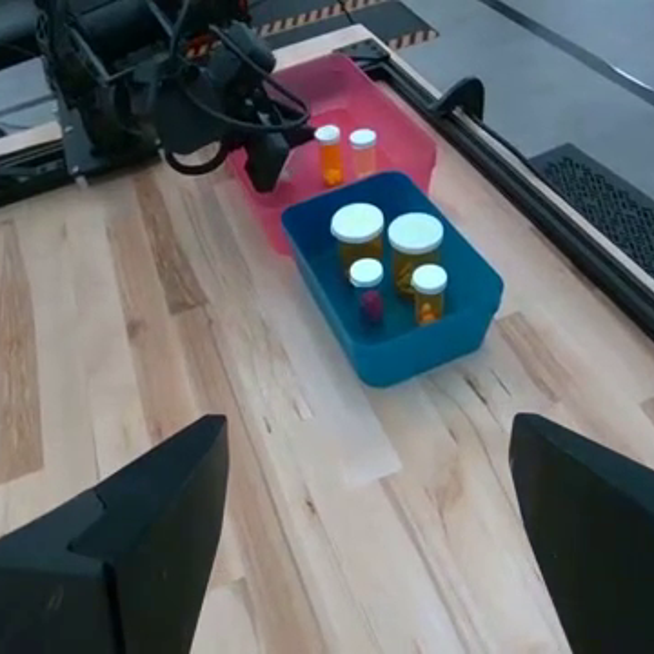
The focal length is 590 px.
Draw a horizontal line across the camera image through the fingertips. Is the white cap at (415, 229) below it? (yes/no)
no
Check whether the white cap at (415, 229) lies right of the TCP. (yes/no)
yes
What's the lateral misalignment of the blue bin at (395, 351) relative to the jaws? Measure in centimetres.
right: 5.9 centimetres
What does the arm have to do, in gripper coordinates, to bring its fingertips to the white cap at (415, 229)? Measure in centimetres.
right: 8.3 centimetres, then down: 4.0 centimetres, then forward: 40.0 centimetres
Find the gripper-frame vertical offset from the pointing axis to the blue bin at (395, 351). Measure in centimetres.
down: 11.8 centimetres
